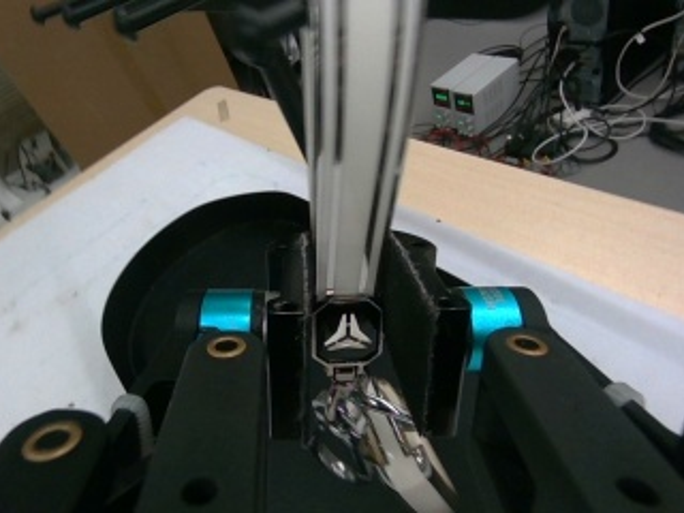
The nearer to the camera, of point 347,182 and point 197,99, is point 347,182.
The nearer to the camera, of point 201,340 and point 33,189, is point 201,340.
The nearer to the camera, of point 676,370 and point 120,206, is point 676,370.
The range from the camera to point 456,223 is 32 cm.
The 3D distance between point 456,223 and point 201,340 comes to 27 cm.
